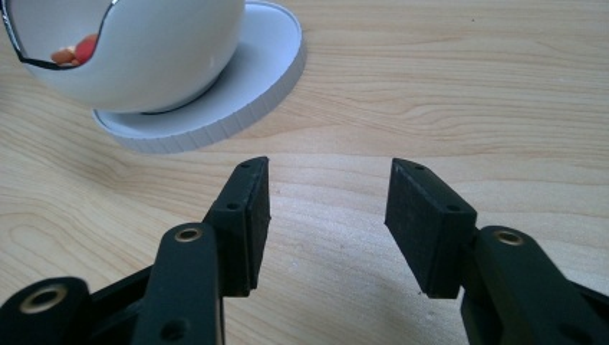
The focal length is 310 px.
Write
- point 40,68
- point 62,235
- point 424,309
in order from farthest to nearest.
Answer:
1. point 62,235
2. point 40,68
3. point 424,309

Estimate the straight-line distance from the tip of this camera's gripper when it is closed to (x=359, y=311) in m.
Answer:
0.052

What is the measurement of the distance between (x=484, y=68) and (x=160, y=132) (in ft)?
0.668

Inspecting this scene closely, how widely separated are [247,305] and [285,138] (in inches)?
3.76

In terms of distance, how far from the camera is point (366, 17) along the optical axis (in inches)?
9.79

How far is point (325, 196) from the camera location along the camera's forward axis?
15.9 centimetres

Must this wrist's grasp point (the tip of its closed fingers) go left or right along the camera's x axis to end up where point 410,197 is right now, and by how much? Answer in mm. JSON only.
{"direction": "right", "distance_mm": 21}

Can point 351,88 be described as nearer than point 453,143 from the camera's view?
No

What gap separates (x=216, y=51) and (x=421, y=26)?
150 millimetres

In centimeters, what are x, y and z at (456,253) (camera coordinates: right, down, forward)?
(3.6, 1.9, 7.4)

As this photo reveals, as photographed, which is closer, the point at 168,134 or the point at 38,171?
the point at 168,134

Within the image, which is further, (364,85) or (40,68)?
(364,85)

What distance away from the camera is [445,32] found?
218mm

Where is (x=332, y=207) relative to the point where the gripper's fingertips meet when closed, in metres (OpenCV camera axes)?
(0.005, 0.011, 0.042)

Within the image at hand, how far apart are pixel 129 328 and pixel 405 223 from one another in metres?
0.072

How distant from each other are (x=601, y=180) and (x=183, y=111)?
222 mm

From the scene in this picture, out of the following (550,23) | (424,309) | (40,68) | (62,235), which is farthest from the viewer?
(550,23)

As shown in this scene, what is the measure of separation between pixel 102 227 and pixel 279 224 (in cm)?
10.5

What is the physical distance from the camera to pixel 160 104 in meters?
0.181

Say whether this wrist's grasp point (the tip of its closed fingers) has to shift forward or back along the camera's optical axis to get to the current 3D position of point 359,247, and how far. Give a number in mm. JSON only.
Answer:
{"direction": "forward", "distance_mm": 27}

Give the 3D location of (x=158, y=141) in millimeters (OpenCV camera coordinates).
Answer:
(-90, -19, 193)

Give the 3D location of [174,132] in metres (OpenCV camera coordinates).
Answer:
(-0.079, -0.024, 0.189)

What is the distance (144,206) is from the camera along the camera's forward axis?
0.180 m

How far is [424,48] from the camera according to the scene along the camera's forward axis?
0.698ft

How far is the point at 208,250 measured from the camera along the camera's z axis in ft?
0.209

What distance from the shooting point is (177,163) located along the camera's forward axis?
0.195 metres

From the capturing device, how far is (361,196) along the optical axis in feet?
0.509
